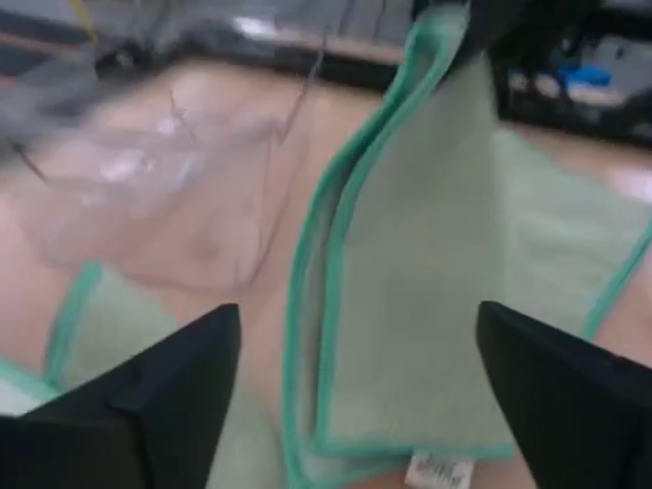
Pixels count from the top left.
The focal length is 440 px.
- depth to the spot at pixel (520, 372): 8.7cm
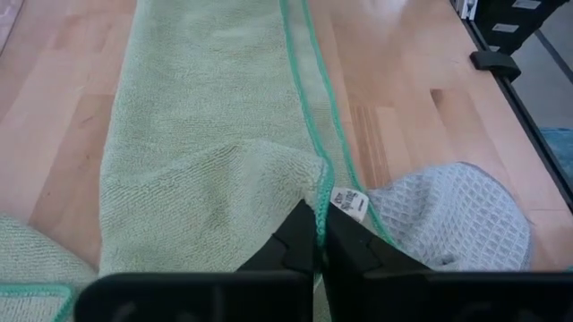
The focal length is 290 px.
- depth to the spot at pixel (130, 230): 17.4cm
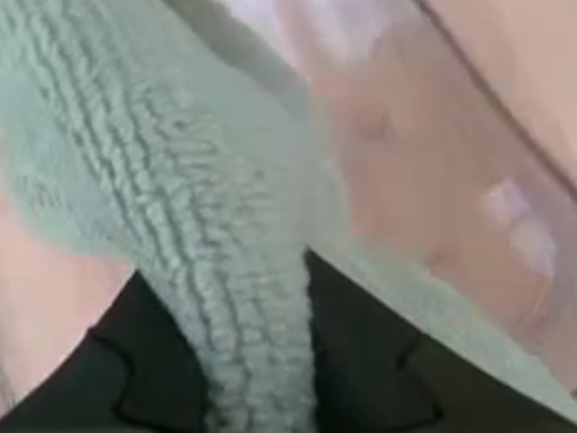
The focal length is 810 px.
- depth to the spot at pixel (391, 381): 7.0cm
